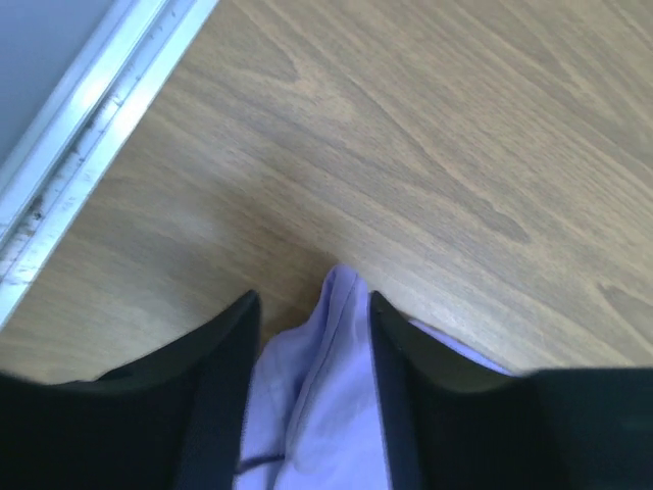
Q: How far in front of the end effector tip, along its axis, is the metal rail at (81, 153)?
A: 57 mm
Q: Say whether the metal rail at (81, 153) is left of the gripper. True or false?
A: true
